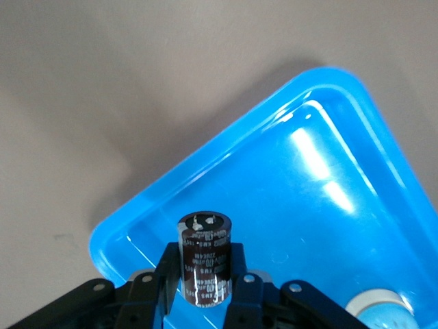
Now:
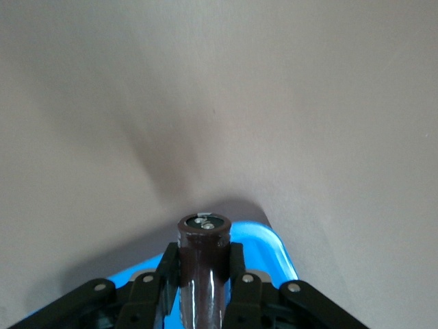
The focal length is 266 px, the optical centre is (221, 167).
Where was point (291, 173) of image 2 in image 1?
[359, 13]
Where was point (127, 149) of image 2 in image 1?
[162, 26]
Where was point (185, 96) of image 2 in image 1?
out of view
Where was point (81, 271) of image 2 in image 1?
[140, 184]
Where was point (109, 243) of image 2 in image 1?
[163, 146]
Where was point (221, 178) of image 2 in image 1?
[274, 39]
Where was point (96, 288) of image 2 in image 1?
on the gripper
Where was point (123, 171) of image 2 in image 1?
[162, 55]
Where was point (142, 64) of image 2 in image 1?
out of view
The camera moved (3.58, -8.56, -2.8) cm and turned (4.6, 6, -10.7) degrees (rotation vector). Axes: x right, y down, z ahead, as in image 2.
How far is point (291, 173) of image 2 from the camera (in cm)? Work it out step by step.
Same point in image 1: (359, 13)
Lens distortion: small
With the camera's turn undone = (359, 13) rotated by (-4.6, -6, 10.7) degrees = (343, 70)
Parallax in y = 70 - 173 = -103 px
Pixels from centre = 70 - 167 = -97 px
Depth = (focal length · move down - pixels from centre · move ahead) / parallax = (266 · (-8.56) - (-97) · (-2.8)) / (-103) = (-2276.96 - 271.6) / (-103) = -2548.56 / (-103) = 24.7 cm
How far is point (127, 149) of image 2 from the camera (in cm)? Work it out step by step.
Same point in image 1: (162, 26)
Lens distortion: small
With the camera's turn undone = (162, 26) rotated by (-4.6, -6, 10.7) degrees = (160, 39)
Parallax in y = 39 - 149 = -110 px
Pixels from centre = 39 - 167 = -128 px
Depth = (focal length · move down - pixels from centre · move ahead) / parallax = (266 · (-8.56) - (-128) · (-2.8)) / (-110) = (-2276.96 - 358.4) / (-110) = -2635.36 / (-110) = 24.0 cm
